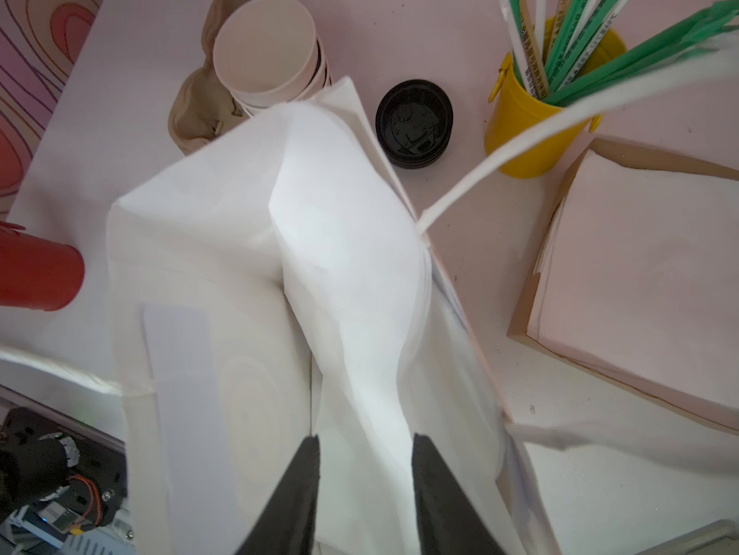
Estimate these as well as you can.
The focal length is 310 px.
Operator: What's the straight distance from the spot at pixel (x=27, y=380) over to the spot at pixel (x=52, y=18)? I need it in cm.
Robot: It comes to 55.7 cm.
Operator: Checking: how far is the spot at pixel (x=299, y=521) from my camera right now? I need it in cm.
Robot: Close to 6.6 cm.
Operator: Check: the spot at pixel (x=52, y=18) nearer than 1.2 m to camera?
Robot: Yes
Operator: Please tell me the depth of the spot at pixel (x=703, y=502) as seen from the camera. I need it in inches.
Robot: The camera is 12.0 in from the spot at pixel (x=703, y=502).
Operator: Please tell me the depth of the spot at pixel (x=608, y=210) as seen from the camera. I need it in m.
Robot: Its depth is about 0.328 m.
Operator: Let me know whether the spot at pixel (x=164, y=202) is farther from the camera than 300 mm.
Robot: No
